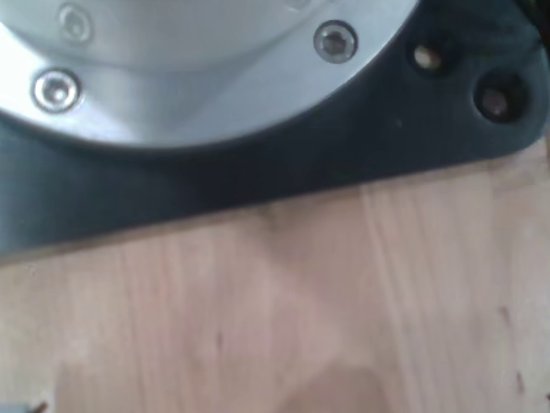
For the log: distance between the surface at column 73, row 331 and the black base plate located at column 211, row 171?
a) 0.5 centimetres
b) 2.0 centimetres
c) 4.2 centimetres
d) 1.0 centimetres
c
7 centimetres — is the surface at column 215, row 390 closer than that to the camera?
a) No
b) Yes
a
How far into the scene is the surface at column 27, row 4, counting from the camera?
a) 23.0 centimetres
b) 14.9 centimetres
b
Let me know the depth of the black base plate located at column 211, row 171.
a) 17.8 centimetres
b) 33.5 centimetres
a
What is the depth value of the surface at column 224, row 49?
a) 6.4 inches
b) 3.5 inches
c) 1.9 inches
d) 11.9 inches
a
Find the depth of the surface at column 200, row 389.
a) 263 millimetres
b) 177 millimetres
b
